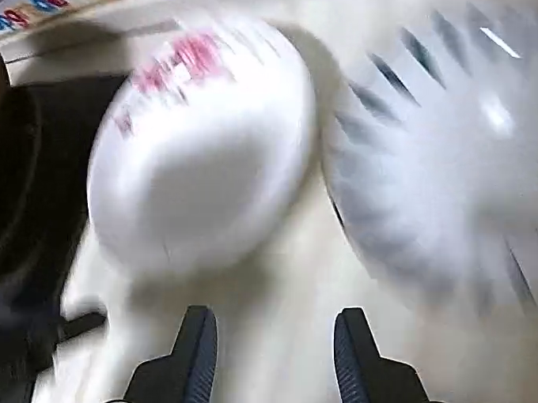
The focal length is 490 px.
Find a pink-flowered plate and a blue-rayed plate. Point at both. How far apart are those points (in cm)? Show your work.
Pink-flowered plate: at (205, 165), depth: about 36.1 cm
Blue-rayed plate: at (490, 174), depth: about 24.7 cm
Offset in the image plane: about 16.8 cm
Depth offset = 36.1 - 24.7 = 11.4 cm
Total distance = sqrt(offset in the image plane^2 + depth offset^2) = sqrt(16.8^2 + 11.4^2) = 20.3 cm
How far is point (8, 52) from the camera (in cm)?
64.7
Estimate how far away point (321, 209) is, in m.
0.296
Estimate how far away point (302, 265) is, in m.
0.288
